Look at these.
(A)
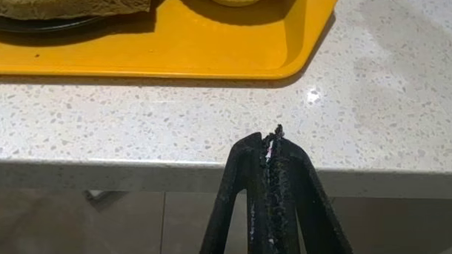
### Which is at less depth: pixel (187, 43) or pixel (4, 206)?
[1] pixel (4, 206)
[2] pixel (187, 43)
[2]

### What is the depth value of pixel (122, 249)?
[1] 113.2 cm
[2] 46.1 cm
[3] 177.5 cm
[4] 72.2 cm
[1]

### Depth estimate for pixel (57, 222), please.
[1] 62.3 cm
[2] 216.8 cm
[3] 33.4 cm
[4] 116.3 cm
[4]

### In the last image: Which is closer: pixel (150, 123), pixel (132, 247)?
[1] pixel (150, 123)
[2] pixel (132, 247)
[1]

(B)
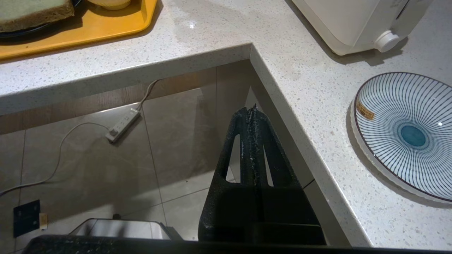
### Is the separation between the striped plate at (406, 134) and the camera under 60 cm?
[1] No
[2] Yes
[2]

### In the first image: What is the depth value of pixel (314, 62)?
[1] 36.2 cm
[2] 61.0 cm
[1]

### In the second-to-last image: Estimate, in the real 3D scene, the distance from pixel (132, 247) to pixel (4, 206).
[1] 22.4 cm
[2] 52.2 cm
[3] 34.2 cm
[3]

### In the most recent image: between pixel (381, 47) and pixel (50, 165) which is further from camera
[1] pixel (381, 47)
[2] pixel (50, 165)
[2]

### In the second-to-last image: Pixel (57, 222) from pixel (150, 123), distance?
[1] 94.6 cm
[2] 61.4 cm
[1]

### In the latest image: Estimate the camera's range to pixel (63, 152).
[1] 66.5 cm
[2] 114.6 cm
[2]

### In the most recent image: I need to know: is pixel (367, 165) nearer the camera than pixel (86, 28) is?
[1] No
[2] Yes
[2]

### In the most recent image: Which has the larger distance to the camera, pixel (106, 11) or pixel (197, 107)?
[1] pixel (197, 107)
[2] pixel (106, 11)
[1]

